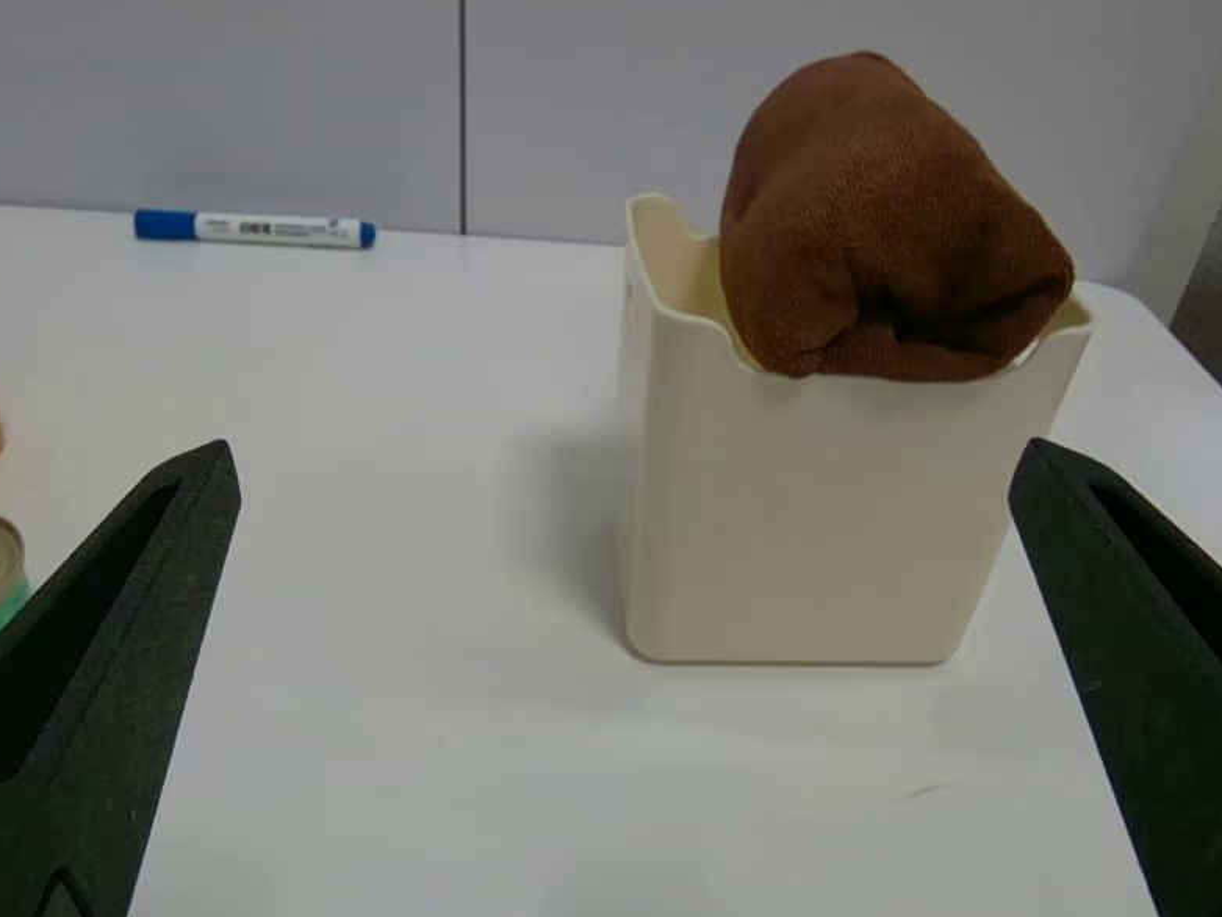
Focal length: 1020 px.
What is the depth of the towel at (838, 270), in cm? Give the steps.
Physical size ~ 7.1 cm
Opposite edges: (748, 348), (982, 149)
Size in pixels = sqrt((982 - 748)**2 + (348 - 149)**2) = 307 px
Depth = focal length * physical size / size in pixels = 1020 * 7.1 / 307 = 23.6 cm
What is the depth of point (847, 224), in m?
0.239
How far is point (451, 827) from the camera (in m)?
0.276
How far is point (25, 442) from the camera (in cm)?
42.7
